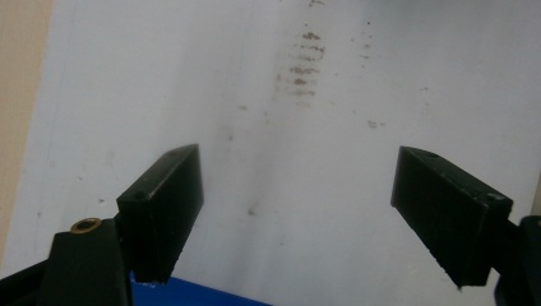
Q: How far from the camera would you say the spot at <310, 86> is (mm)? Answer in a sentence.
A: The photo places the spot at <310, 86> at a depth of 267 mm.
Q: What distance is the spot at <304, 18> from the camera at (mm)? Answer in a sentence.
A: The spot at <304, 18> appears at a camera distance of 267 mm.
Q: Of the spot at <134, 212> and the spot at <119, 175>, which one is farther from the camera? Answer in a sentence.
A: Checking the spot at <119, 175> against the spot at <134, 212>, the farther from the camera turns out to be the spot at <119, 175>.
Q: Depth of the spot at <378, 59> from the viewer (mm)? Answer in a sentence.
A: From where the picture was taken, the spot at <378, 59> is about 263 mm away.
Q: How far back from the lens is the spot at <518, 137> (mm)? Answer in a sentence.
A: Relative to the camera, the spot at <518, 137> sits at a depth of 257 mm.
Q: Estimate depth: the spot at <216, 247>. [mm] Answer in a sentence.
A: Seen from the camera, the spot at <216, 247> lies at a depth of 275 mm.
